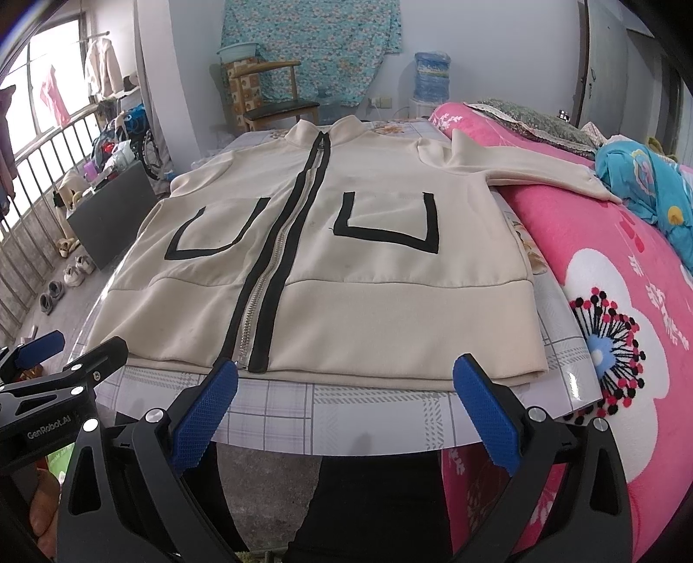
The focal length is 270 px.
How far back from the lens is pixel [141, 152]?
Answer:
I'd say 144.4 centimetres.
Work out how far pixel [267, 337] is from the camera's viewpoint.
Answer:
It's roughly 21.1 centimetres from the lens.
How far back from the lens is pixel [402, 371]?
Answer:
18.6 centimetres from the camera.
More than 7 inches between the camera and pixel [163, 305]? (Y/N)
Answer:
Y
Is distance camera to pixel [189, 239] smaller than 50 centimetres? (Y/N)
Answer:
Y
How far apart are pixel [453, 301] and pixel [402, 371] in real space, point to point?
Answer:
My estimate is 8.5 centimetres.
